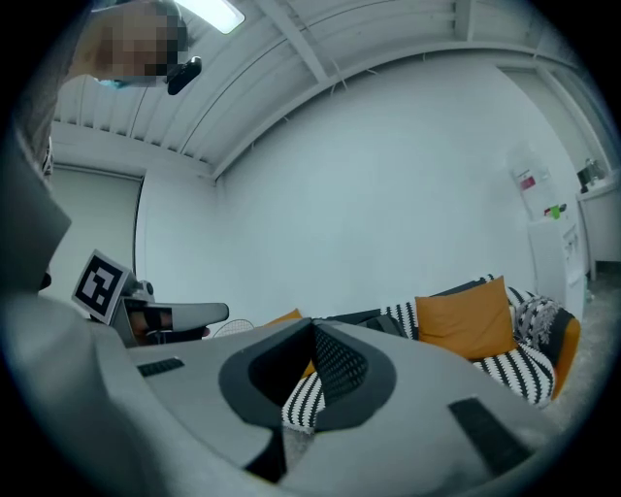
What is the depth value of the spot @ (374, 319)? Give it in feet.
2.7 ft
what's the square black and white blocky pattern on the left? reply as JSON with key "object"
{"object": "fiducial marker"}
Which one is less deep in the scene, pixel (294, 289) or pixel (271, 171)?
Pixel (294, 289)
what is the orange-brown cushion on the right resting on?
It's resting on a seat covered in black and white striped fabric.
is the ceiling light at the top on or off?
The ceiling light is on.
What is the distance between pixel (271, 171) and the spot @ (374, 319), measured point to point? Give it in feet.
5.5 ft
